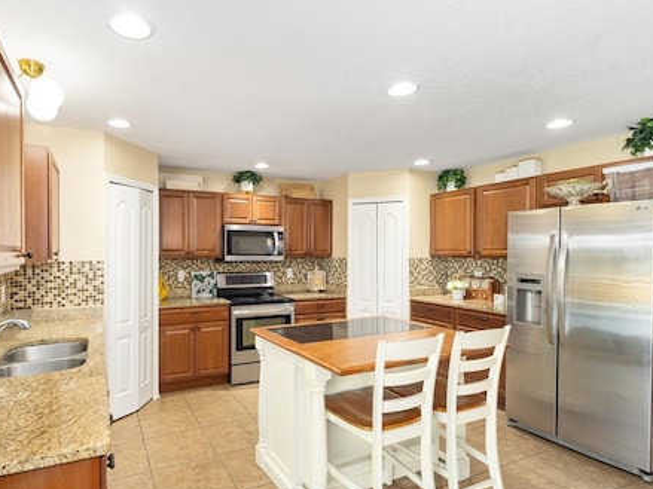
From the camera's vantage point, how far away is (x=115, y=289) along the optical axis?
118 inches

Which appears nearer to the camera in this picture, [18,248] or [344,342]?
[18,248]

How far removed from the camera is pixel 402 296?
458 centimetres

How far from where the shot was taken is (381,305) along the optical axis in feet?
15.3

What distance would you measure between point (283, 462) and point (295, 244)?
9.58 ft

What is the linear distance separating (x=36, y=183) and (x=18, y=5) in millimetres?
1012

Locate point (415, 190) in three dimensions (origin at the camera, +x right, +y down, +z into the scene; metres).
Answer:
(0.99, -0.62, 4.69)

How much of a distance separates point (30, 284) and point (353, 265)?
3.39 metres

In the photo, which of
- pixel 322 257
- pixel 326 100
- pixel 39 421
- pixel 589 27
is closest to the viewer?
pixel 39 421

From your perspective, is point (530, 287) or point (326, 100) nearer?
point (326, 100)

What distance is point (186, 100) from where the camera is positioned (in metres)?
2.36

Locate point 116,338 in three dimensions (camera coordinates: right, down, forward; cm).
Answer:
(-180, 80, 297)

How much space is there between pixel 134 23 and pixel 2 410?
160cm

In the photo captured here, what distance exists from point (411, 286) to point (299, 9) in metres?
3.53

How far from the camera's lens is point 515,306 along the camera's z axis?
3.34 m

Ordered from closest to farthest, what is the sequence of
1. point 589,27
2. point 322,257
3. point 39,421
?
point 39,421 → point 589,27 → point 322,257

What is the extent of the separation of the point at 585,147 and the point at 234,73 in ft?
10.5

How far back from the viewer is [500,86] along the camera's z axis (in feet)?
8.03

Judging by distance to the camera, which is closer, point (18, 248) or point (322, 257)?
point (18, 248)

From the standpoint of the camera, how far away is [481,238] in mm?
4219

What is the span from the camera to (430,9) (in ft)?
5.32

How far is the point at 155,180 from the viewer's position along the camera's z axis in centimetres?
357

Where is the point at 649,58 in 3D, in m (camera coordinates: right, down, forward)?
(1.56, -0.91, 2.18)
